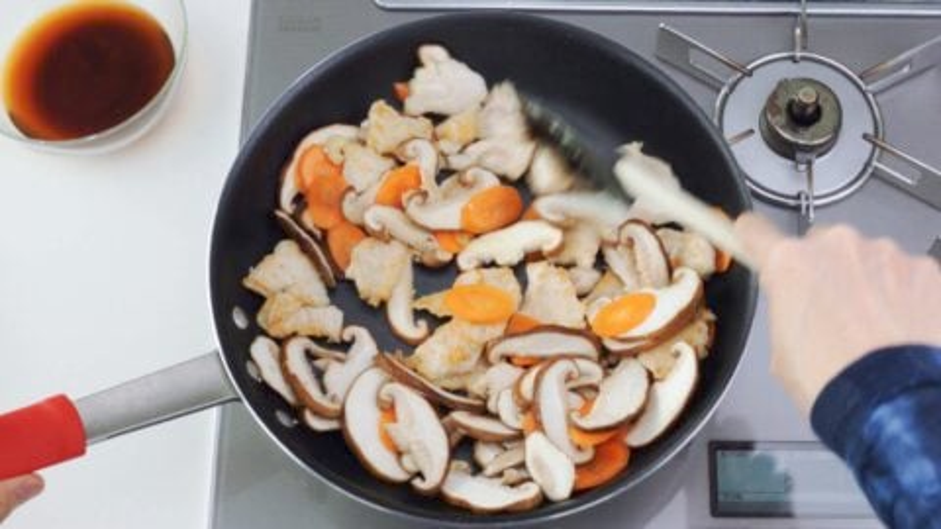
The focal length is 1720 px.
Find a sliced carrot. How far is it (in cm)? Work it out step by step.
Position in the image: (479, 302)
Edge pixels: (445, 298), (514, 308)
Size in pixels = sqrt((514 - 445)^2 + (308 - 298)^2) = 70 px
Physical size ≈ 3.6 cm
Distance from the camera = focal length * physical size / size in pixels = 1720 * 3.6 / 70 = 88.5 cm
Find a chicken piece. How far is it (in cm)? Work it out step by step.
Position in the image: (473, 279)
Edge pixels: (414, 304), (514, 277)
Size in pixels = sqrt((514 - 414)^2 + (304 - 277)^2) = 104 px
Physical size ≈ 5.5 cm
Distance from the camera = focal length * physical size / size in pixels = 1720 * 5.5 / 104 = 91.0 cm
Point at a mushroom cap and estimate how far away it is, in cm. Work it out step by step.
Position in the image: (544, 343)
Edge pixels: (487, 347), (596, 341)
Size in pixels = sqrt((596 - 487)^2 + (347 - 341)^2) = 109 px
Physical size ≈ 5.6 cm
Distance from the camera = focal length * physical size / size in pixels = 1720 * 5.6 / 109 = 88.4 cm
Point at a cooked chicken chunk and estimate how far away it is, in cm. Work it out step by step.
Position in the image: (287, 275)
Edge pixels: (255, 265), (326, 288)
Size in pixels = sqrt((326 - 255)^2 + (288 - 265)^2) = 75 px
Physical size ≈ 3.9 cm
Distance from the camera = focal length * physical size / size in pixels = 1720 * 3.9 / 75 = 89.4 cm
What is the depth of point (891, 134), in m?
0.94
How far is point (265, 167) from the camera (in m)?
0.92
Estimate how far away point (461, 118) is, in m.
0.94
